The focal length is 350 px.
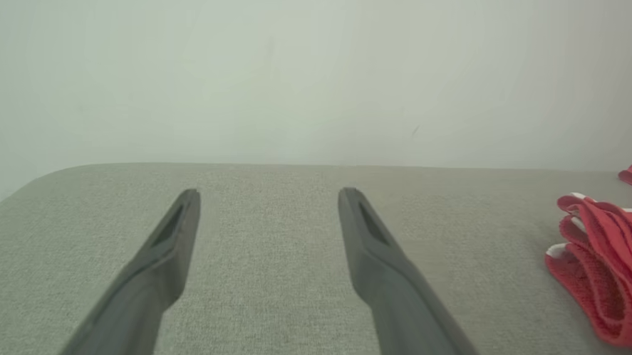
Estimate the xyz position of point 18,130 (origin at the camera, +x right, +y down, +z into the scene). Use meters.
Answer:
(-0.539, -0.088, 0.553)

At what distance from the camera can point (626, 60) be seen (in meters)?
0.661

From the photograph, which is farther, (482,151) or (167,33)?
(482,151)

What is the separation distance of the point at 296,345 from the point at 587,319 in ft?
0.702

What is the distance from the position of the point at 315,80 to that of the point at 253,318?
0.451 metres

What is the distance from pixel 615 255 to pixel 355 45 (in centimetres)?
44.6

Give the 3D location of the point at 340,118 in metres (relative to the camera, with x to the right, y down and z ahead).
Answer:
(0.044, -0.105, 0.634)

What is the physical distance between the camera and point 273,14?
0.545 metres

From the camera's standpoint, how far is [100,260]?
0.270 metres

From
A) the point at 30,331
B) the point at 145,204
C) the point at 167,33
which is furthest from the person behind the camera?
the point at 167,33

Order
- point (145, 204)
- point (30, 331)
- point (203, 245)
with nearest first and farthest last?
point (30, 331) → point (203, 245) → point (145, 204)

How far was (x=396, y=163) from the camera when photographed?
68.6 cm

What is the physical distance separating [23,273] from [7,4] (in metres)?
0.483

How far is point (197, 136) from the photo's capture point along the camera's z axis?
60.8cm

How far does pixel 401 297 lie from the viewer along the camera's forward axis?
0.077 meters

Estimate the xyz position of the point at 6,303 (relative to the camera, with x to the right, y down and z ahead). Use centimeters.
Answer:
(-23.3, 9.6, 22.3)

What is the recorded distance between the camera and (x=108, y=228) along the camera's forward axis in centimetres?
31.1

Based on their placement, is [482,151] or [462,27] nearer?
[462,27]

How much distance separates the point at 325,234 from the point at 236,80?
365 mm

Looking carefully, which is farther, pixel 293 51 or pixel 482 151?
pixel 482 151

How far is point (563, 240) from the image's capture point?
353mm

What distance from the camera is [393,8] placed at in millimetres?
568

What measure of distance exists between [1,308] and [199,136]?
427 mm
